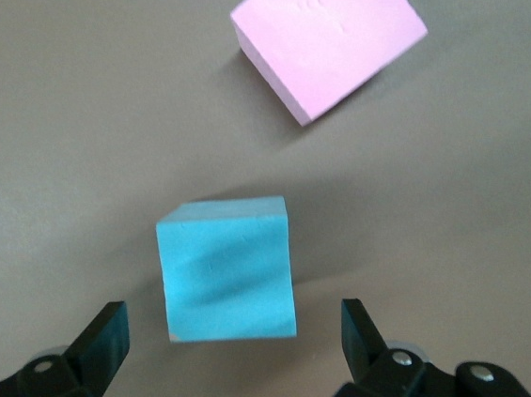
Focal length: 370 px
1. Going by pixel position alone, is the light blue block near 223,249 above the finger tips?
Yes.
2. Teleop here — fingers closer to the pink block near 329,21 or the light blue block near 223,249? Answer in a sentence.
The fingertips lie closer to one of the pink block near 329,21 and the light blue block near 223,249: the light blue block.
